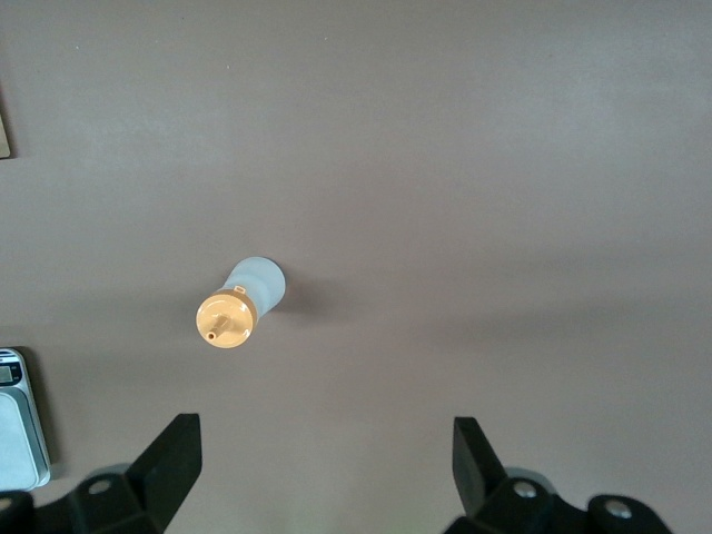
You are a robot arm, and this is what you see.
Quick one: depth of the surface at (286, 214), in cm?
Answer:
53.5 cm
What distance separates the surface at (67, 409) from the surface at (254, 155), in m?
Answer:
0.443 m
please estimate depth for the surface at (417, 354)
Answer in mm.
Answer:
572 mm
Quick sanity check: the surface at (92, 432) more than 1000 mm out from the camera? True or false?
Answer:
false
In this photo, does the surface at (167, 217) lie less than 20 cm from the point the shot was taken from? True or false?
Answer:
false
